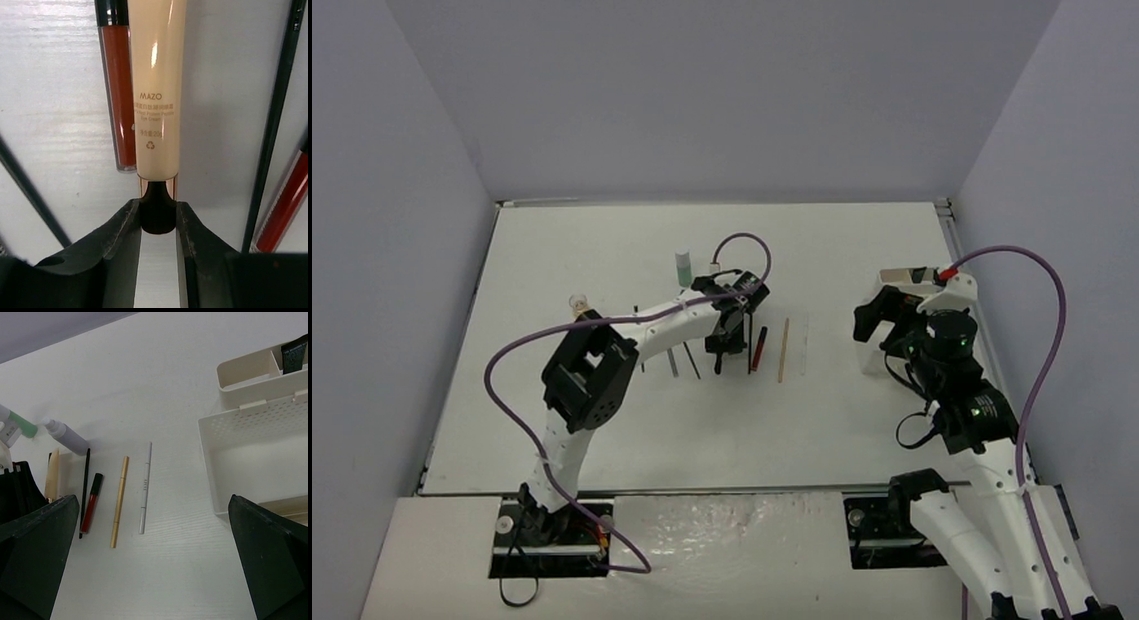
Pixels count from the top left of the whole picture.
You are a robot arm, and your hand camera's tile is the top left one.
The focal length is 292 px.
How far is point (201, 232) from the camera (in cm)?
9.9
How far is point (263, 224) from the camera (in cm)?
16.9
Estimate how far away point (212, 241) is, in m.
0.091
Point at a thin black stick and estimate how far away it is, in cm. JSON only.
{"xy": [277, 109], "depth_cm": 13.8}
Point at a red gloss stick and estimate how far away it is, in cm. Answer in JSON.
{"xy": [117, 94], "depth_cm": 12.8}
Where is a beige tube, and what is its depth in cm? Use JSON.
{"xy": [158, 86], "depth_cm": 10.7}
